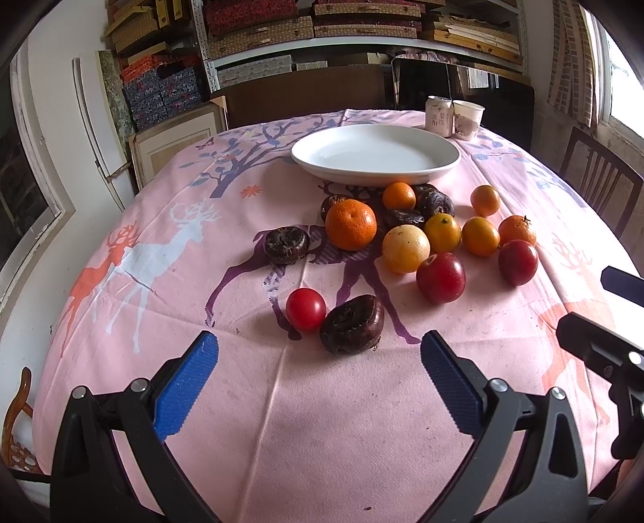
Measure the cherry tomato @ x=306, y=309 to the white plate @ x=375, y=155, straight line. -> Roughly 31.0 centimeters in a straight line.
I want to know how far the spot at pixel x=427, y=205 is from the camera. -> The camera is 22.5 centimeters from the spot at pixel x=427, y=205.
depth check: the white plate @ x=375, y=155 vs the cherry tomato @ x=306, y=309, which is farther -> The white plate sits farther back.
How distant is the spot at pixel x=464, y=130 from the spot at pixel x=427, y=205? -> roughly 36.4 centimeters
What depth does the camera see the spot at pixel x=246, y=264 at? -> I'd say 23.6 centimeters.
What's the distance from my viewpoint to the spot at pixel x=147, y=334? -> I'd estimate 18.4 centimeters.
